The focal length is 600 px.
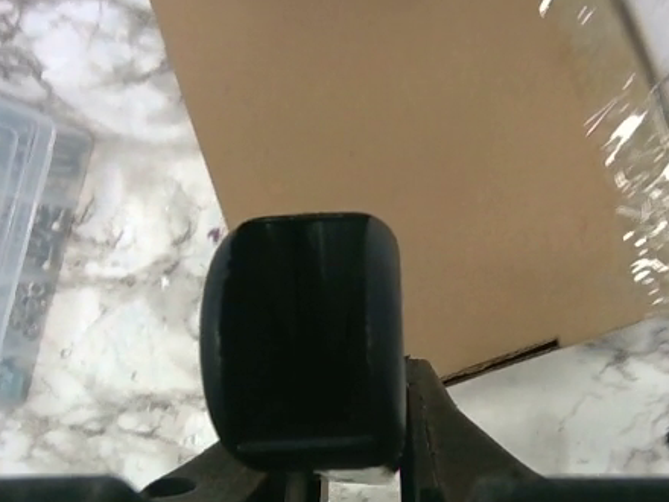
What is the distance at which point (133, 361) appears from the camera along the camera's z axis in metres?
0.383

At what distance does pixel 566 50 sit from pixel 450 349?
11.8 cm

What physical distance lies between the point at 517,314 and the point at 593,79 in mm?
89

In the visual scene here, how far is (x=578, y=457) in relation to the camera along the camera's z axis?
0.865 feet

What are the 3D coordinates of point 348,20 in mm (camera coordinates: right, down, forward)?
(7, -95, 253)

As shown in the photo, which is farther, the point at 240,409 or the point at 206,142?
the point at 206,142

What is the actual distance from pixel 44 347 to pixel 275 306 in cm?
39.6

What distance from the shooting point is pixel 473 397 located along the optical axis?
0.287 metres

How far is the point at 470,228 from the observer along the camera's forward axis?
0.227m

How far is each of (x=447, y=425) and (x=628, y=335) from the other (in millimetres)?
198

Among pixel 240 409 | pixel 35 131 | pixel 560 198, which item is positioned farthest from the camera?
pixel 35 131

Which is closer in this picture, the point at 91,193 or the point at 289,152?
the point at 289,152

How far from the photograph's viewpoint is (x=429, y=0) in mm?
238

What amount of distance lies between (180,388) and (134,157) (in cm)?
14.5

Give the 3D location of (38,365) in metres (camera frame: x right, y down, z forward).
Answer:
(-0.200, 0.079, 0.420)

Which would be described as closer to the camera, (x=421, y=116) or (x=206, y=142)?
(x=421, y=116)

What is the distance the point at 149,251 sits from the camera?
1.244 ft

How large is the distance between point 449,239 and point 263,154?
0.304ft

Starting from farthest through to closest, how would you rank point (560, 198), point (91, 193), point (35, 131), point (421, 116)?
point (91, 193) → point (35, 131) → point (421, 116) → point (560, 198)

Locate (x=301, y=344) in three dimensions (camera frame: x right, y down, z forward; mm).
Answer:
(-4, 12, 74)

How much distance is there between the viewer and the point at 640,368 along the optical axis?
0.253m

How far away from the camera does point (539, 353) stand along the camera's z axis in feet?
0.701

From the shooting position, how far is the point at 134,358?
38.3cm
